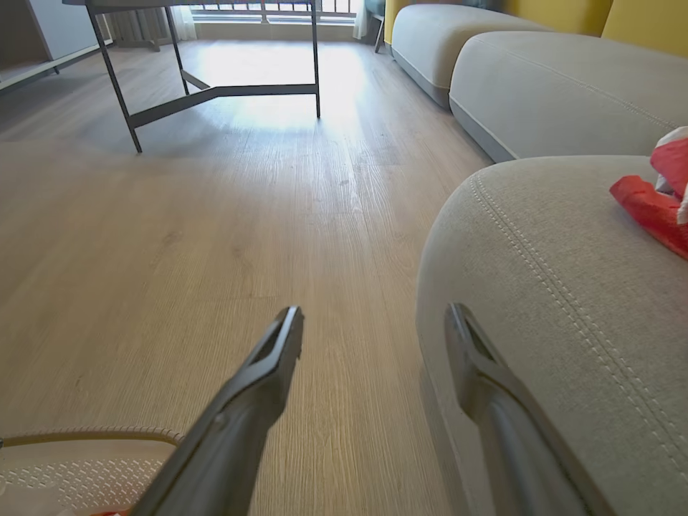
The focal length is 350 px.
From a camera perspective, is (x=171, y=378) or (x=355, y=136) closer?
(x=171, y=378)

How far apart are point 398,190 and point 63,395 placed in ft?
2.77

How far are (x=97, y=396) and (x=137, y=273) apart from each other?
285 mm

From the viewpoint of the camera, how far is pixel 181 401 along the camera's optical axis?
53.9 cm

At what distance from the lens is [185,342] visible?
62.2cm

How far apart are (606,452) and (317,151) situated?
118.9 cm

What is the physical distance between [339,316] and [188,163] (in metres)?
0.82

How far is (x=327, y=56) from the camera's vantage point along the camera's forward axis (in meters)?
2.54

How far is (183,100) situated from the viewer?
1.32 meters

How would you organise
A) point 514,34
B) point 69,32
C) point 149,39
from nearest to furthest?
point 514,34
point 69,32
point 149,39

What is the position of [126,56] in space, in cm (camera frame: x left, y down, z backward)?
(150.5, -139.8, -252.0)

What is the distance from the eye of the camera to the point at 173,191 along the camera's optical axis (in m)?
1.03

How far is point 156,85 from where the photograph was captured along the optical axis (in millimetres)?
1908

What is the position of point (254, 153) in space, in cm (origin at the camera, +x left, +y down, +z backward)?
(30.2, -35.5, -123.4)

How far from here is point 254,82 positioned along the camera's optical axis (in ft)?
6.29

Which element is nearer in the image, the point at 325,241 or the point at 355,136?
the point at 325,241

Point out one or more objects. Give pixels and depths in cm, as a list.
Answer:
- seat (557, 287): 23.0 cm

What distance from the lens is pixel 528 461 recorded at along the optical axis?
2.33 inches
